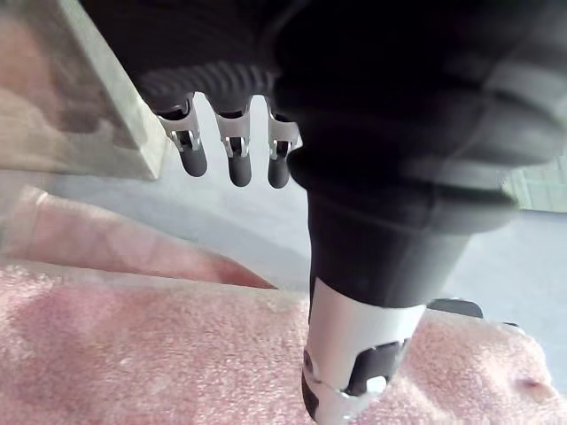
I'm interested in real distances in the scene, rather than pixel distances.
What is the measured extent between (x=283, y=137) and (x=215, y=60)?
0.250ft

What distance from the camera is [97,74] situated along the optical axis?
0.441ft

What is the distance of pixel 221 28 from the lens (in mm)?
63

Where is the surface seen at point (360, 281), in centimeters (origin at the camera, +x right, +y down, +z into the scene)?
(1.6, 1.4, 6.2)

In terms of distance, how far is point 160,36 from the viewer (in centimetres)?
6.9

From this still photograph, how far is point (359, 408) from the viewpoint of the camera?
0.088 meters

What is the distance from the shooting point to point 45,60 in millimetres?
124

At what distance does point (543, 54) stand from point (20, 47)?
187mm

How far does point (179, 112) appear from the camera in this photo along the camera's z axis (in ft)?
0.409

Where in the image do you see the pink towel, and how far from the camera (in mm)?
(133, 355), 133 mm

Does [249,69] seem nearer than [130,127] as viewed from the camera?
Yes

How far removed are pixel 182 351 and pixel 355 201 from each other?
0.129m

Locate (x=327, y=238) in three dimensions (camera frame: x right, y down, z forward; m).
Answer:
(0.009, 0.004, 0.062)

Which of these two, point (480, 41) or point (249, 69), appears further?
point (249, 69)

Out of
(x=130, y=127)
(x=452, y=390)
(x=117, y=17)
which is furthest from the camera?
(x=130, y=127)

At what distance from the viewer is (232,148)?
6.27 inches

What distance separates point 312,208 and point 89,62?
5.48 inches

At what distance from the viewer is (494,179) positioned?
5.2cm
